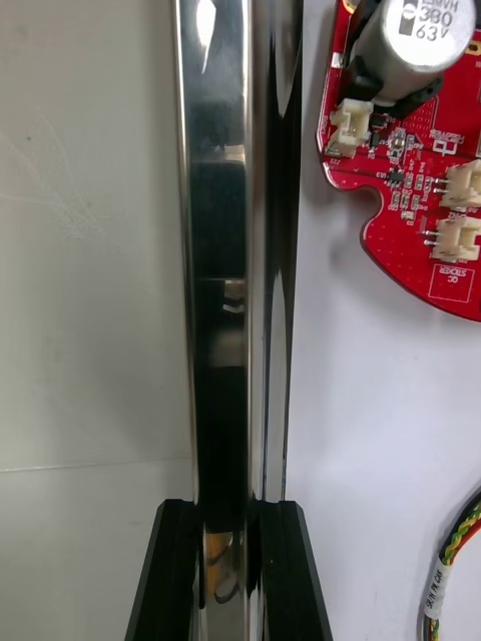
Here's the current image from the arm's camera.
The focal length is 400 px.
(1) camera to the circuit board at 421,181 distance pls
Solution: 0.08 meters
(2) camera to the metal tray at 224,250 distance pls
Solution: 0.07 meters
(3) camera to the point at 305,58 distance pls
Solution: 0.08 meters
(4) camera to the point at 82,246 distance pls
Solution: 0.10 meters
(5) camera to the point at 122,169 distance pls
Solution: 0.09 meters
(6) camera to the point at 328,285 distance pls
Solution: 0.10 meters
